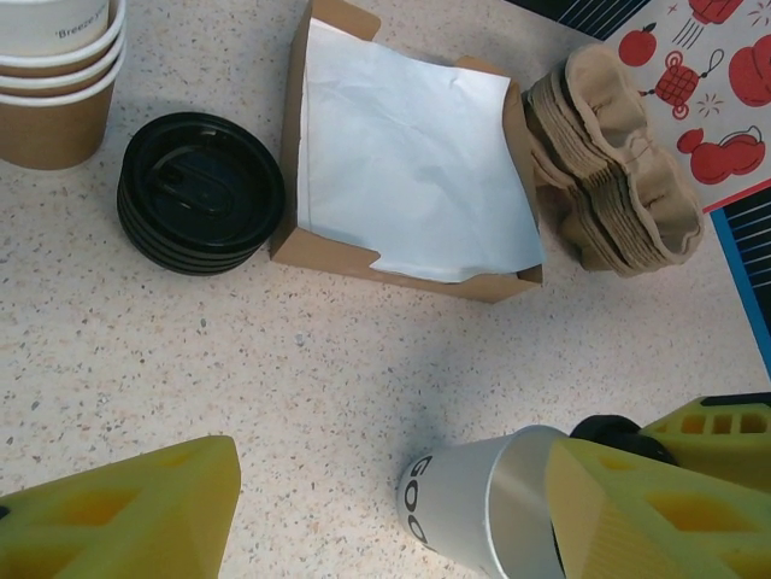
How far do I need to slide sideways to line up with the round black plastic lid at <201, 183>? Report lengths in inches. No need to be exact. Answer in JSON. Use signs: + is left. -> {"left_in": 4}
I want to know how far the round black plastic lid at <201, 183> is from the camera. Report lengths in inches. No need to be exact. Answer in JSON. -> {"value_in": 11}
